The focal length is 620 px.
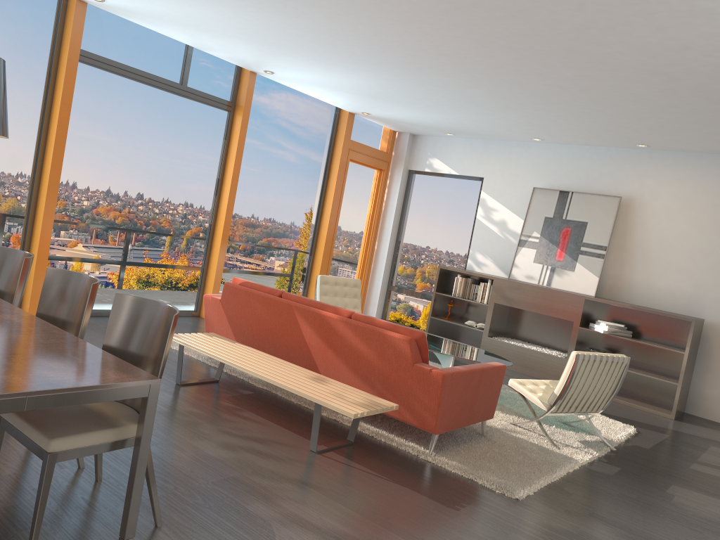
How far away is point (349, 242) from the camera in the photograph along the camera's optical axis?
9.97 metres

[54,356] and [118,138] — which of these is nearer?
[54,356]

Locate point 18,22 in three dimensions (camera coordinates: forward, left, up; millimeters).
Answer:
(5776, 3162, 2245)

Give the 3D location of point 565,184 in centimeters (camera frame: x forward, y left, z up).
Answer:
(865, -285, 111)

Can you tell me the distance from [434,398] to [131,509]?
218 centimetres

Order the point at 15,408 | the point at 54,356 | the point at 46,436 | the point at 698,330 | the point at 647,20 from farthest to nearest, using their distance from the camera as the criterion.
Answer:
the point at 698,330 > the point at 647,20 > the point at 54,356 > the point at 46,436 > the point at 15,408

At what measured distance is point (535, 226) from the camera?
8633mm

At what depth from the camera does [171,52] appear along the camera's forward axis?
7048mm

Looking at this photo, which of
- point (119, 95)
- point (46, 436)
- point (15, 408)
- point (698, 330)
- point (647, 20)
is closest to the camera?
point (15, 408)

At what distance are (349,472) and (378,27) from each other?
3524mm

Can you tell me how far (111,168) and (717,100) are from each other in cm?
596

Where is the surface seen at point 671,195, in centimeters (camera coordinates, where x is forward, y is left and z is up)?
(782, -391, 86)

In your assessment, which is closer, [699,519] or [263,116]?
[699,519]

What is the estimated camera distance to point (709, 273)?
7505 mm

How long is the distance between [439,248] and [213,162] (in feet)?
12.8

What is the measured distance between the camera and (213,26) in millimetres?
6041

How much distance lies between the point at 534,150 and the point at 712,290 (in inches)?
118

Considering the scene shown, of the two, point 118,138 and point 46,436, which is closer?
point 46,436

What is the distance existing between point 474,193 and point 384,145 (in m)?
1.72

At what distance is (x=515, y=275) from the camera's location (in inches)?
340

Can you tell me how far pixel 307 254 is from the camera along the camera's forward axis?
9.40 meters

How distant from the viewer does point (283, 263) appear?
9035 millimetres

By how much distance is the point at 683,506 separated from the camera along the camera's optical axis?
4305mm
